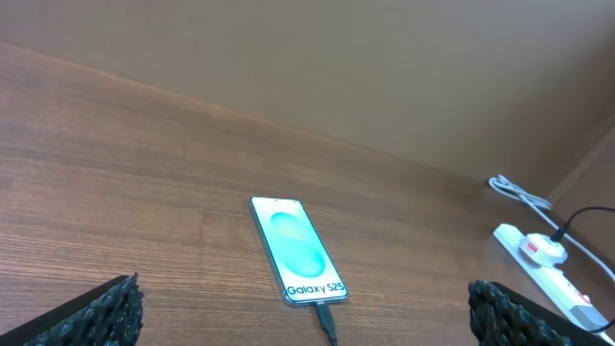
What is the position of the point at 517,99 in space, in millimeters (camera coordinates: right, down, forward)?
(454, -158, 758)

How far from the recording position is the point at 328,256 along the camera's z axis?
0.388m

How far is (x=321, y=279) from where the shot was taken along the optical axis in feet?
1.157

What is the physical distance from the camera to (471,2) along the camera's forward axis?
1.998 ft

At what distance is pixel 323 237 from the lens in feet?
1.389

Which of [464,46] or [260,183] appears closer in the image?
[260,183]

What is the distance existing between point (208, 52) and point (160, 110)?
0.121m

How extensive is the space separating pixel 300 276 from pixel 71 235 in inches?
7.77

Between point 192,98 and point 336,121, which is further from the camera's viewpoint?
point 336,121

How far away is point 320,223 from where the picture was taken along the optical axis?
44.3 centimetres

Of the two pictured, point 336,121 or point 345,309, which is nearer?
point 345,309

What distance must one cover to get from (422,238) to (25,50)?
0.611 meters

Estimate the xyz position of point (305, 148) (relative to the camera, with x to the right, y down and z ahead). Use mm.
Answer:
(-3, -42, 606)

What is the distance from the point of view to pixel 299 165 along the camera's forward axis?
0.544 metres

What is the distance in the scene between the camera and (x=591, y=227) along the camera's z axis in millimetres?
859

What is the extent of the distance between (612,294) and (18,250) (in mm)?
889

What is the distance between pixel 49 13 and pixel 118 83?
0.379 ft

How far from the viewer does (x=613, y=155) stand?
849mm

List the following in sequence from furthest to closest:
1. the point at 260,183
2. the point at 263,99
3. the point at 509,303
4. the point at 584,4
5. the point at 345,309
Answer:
1. the point at 584,4
2. the point at 263,99
3. the point at 260,183
4. the point at 345,309
5. the point at 509,303

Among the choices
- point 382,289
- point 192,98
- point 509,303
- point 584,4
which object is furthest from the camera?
point 584,4

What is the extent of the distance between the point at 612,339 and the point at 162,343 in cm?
62.3

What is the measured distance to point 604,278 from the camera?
70.6 centimetres

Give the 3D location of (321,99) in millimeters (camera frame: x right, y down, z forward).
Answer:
(25, -132, 644)
